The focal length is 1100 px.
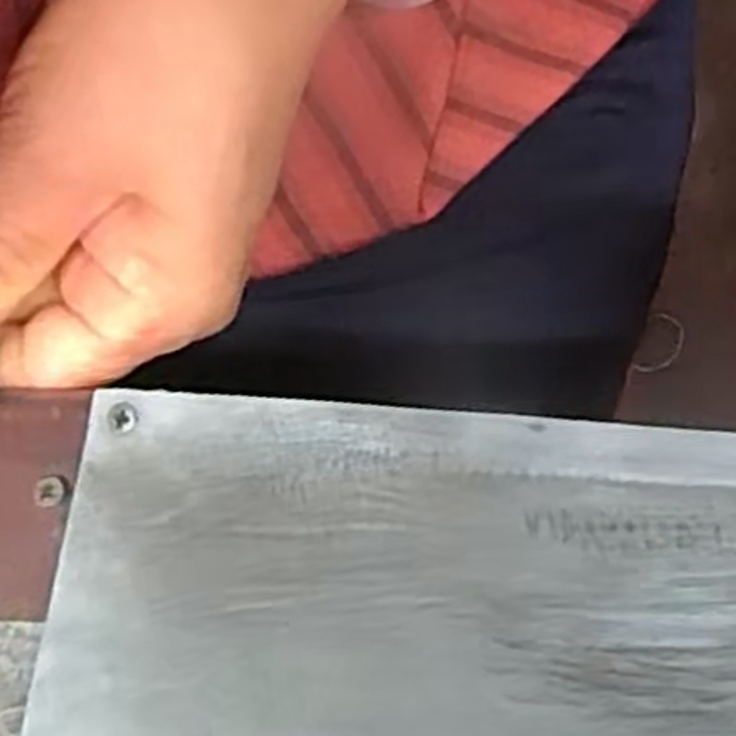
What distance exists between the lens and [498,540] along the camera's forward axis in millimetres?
218

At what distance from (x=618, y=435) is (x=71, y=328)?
0.394 feet

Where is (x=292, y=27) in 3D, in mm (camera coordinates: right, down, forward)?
(-15, -70, 234)

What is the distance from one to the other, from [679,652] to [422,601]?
0.051 m

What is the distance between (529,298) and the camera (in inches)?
14.38

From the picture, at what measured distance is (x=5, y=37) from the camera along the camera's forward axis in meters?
0.283

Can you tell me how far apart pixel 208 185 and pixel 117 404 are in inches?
1.97

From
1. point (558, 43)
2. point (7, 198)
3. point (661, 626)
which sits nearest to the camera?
point (661, 626)

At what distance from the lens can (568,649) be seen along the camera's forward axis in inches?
8.18

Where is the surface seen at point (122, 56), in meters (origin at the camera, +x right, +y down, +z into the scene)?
(-0.047, -0.060, 0.224)

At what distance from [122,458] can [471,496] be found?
2.90 inches

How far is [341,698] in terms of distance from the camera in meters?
0.211

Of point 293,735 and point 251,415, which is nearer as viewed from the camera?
point 293,735

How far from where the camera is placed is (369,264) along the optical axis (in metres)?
0.358

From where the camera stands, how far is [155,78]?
22.5cm

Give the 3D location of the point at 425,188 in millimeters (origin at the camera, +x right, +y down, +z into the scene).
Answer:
(19, -56, 346)

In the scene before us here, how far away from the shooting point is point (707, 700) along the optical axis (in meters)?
0.200

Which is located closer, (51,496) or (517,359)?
(51,496)

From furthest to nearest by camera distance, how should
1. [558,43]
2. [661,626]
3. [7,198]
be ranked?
[558,43]
[7,198]
[661,626]

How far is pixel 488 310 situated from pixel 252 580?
16.5cm

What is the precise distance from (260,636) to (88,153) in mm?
100

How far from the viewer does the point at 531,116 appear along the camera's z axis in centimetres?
35.2

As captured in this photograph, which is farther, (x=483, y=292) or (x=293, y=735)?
(x=483, y=292)
